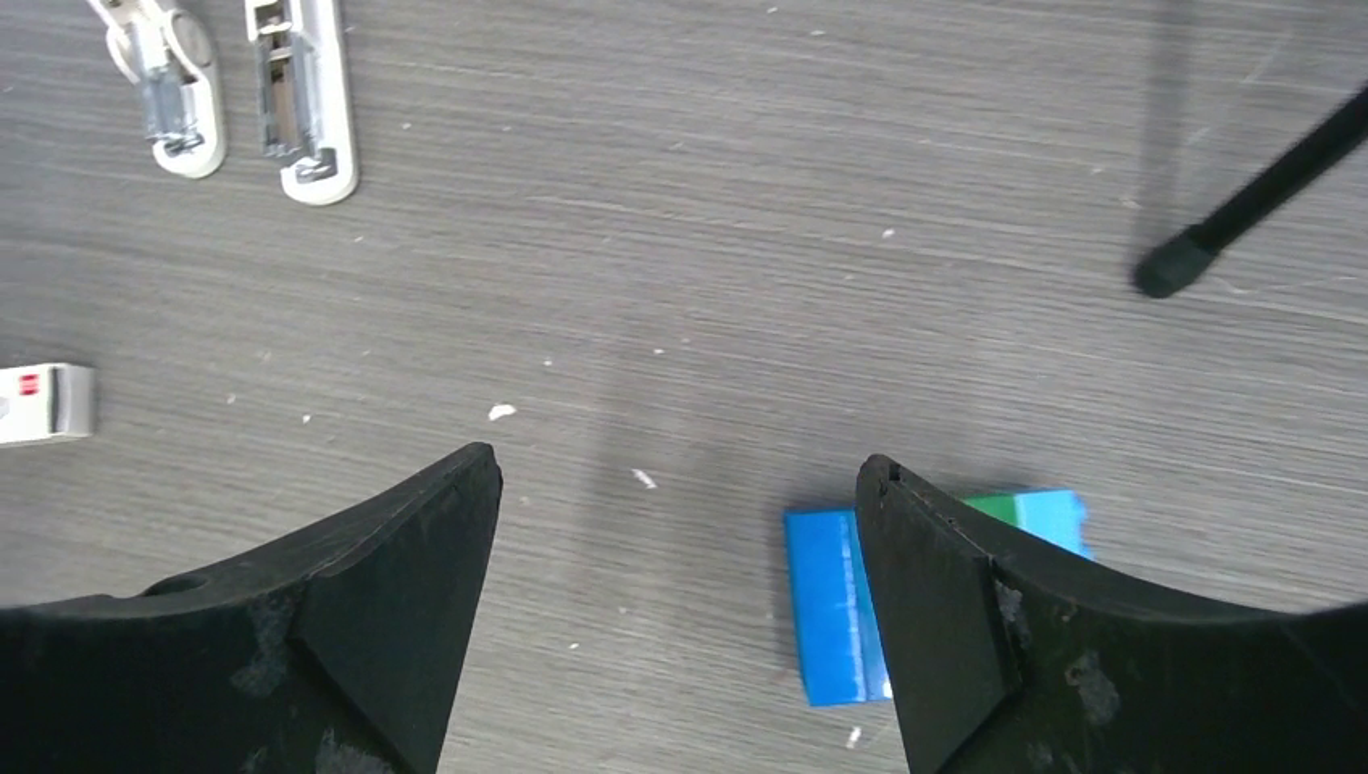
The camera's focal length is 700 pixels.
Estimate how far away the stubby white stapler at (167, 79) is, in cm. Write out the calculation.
Physical size ≈ 3.3 cm
Endpoints: (140, 91), (215, 59)
Apparent size = √((215 − 140)² + (91 − 59)²) = 82 px
Depth = focal length × physical size / apparent size = 700 × 3.3 / 82 = 28.2 cm
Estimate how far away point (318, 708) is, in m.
0.078
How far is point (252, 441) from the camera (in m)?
0.288
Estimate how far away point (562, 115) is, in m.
0.294
